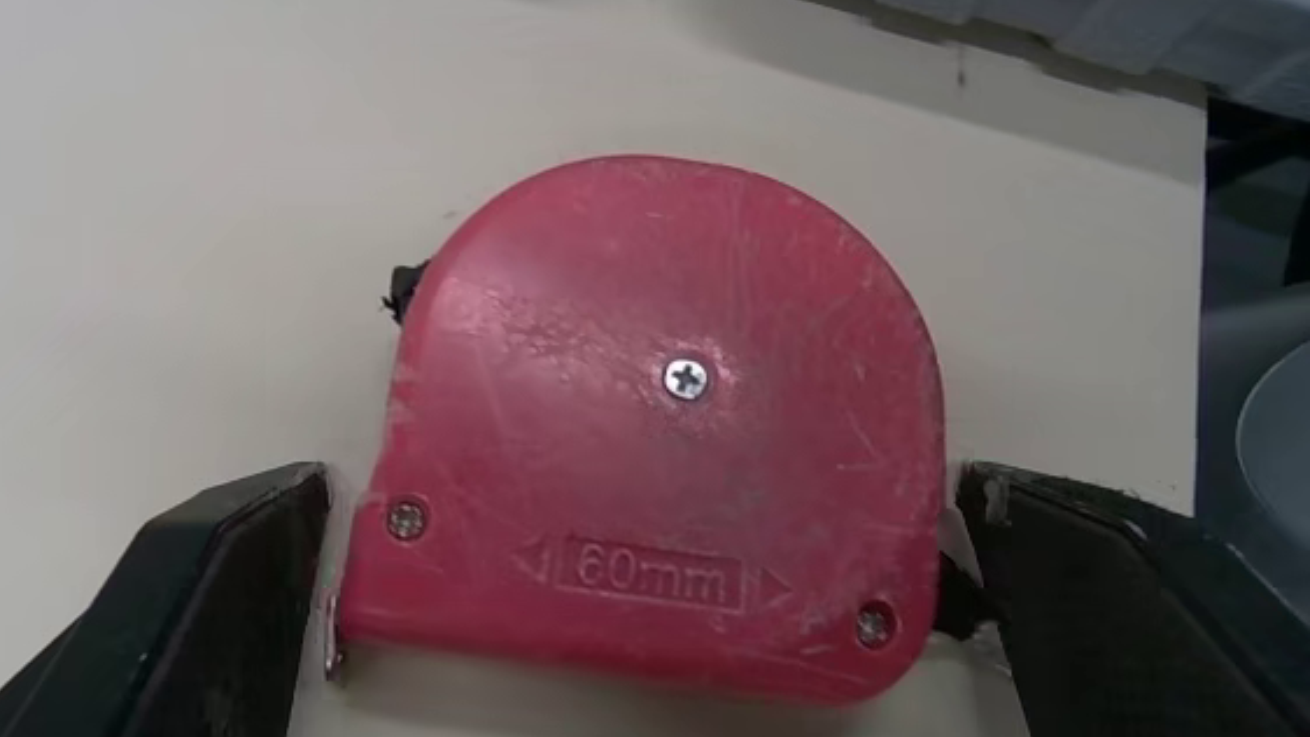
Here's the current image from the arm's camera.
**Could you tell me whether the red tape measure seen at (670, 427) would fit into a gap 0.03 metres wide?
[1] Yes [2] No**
2

